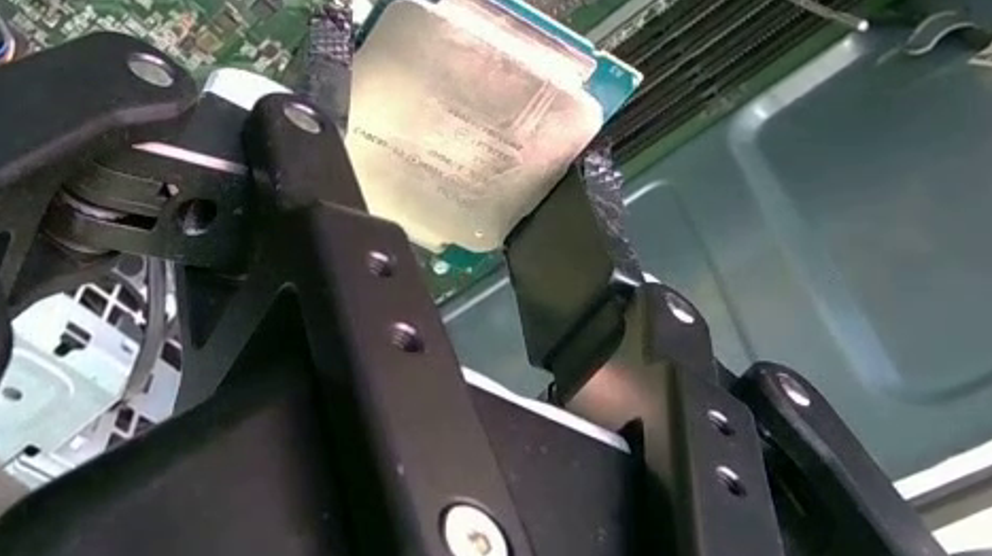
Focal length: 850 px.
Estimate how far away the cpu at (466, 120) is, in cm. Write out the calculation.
Actual size ≈ 4.2 cm
Edge pixels: (354, 53), (560, 176)
Size in pixels = sqrt((560 - 354)^2 + (176 - 53)^2) = 240 px
Depth = focal length * actual size / size in pixels = 850 * 4.2 / 240 = 14.9 cm
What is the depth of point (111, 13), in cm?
27.5
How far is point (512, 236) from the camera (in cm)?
15.7
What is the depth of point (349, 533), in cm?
6.6
